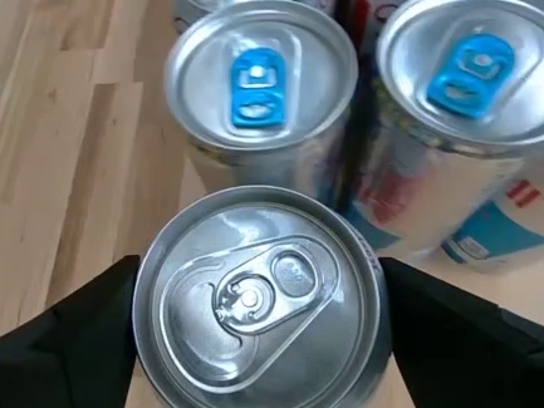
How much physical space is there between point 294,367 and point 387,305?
0.026 metres

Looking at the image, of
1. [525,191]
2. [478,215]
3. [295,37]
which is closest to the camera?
[295,37]

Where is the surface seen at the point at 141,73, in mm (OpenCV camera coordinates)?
(-113, -113, 340)

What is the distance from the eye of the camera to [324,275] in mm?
97

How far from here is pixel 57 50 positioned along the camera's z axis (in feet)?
1.164

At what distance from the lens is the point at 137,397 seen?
0.798 ft

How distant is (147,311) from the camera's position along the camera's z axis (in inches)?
3.48

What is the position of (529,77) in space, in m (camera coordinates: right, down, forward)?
(0.065, -0.032, 0.109)

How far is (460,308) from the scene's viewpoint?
78mm

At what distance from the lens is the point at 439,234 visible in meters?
0.163

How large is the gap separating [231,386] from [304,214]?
0.142ft

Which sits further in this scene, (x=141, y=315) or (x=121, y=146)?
(x=121, y=146)

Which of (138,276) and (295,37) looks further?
(295,37)

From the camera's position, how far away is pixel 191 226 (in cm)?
9.8

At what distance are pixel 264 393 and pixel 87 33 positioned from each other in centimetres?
38.0

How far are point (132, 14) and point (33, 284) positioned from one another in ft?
0.843

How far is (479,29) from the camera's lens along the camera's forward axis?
4.54 inches

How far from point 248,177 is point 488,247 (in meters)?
0.130

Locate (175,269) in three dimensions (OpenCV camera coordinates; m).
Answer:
(-0.023, 0.015, 0.094)

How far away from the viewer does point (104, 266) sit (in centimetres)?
27.6

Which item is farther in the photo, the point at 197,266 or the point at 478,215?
the point at 478,215

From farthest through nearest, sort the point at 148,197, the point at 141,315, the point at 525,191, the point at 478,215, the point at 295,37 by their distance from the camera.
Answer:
the point at 148,197 > the point at 478,215 > the point at 525,191 > the point at 295,37 > the point at 141,315

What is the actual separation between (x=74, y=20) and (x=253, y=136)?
14.02 inches
